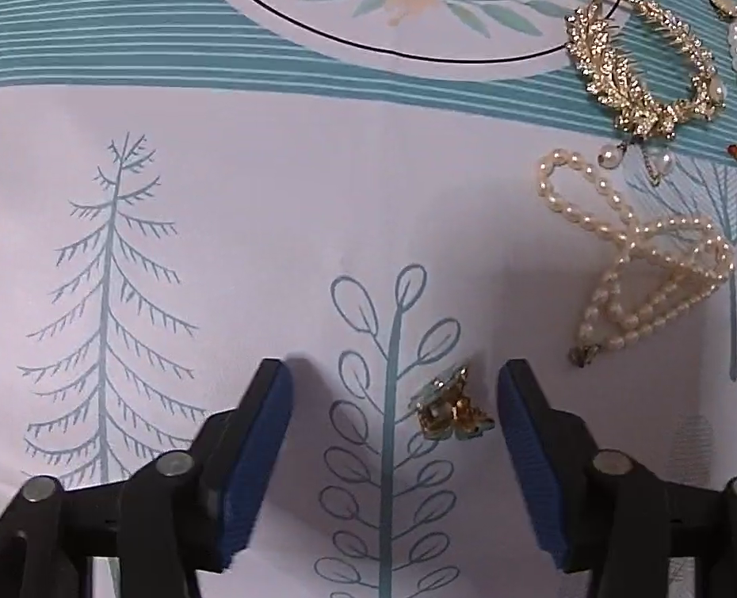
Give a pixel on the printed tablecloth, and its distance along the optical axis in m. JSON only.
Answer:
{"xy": [93, 214], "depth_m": 0.129}

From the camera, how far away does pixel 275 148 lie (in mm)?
136

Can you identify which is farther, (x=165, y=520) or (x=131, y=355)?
(x=131, y=355)

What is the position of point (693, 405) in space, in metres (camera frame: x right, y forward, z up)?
(0.114, 0.143, -0.042)

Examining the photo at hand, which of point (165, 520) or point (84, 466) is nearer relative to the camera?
point (165, 520)

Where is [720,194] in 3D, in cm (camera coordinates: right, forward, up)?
(13.6, 15.0, 3.7)

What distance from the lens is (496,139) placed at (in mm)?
142

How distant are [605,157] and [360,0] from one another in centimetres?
9.8

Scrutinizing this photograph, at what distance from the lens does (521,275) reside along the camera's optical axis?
0.459ft

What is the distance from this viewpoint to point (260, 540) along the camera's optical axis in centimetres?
12.8

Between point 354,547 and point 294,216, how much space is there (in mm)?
98

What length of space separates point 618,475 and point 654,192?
0.373ft

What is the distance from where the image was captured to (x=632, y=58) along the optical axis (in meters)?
0.150

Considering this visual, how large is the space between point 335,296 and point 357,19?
3.56 inches

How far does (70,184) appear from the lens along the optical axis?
0.424 ft

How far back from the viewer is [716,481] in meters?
0.143

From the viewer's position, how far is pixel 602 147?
144mm
